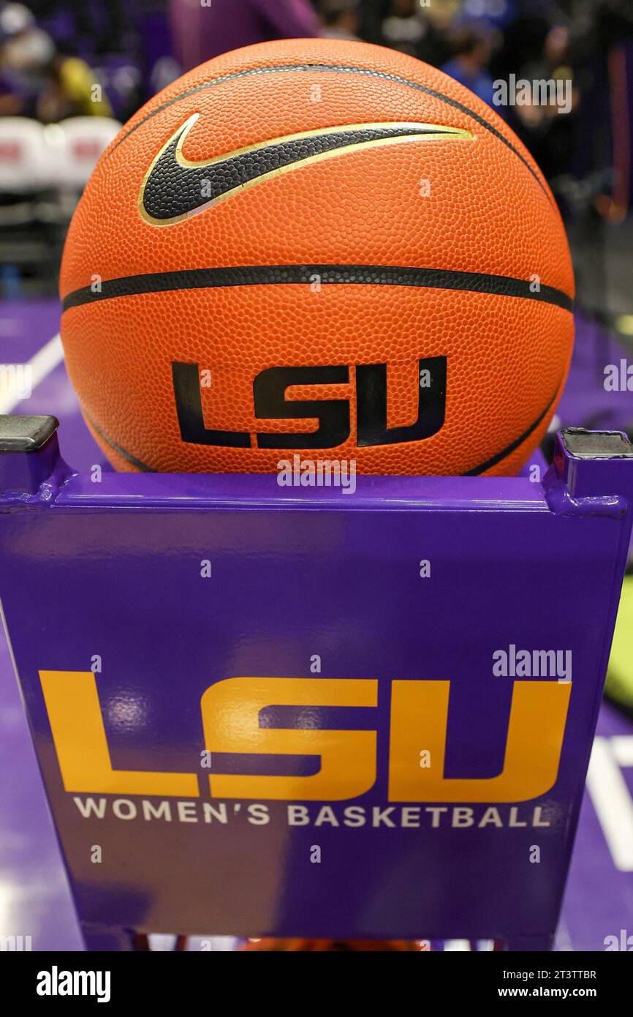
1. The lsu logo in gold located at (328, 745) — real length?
around 229 mm
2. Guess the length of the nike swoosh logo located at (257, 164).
around 142 mm
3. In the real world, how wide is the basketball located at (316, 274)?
around 220 mm
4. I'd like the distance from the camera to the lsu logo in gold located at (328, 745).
around 545 mm
